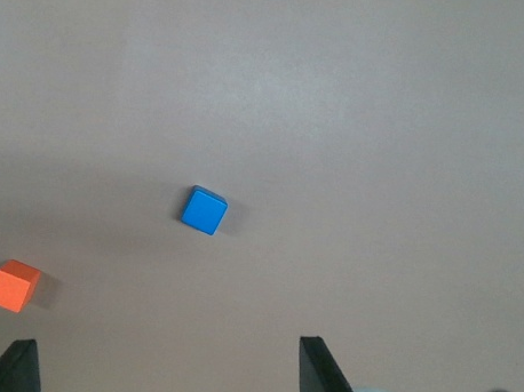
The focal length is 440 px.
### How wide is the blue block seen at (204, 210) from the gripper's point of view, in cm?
Something like 5.2 cm.

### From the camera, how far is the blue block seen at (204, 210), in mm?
Depth: 609 mm.

